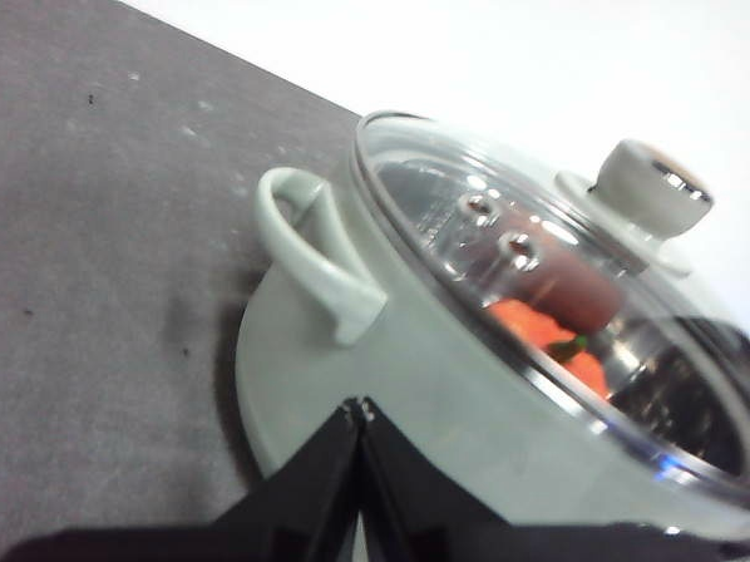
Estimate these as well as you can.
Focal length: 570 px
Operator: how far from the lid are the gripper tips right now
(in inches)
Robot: 9.7 inches
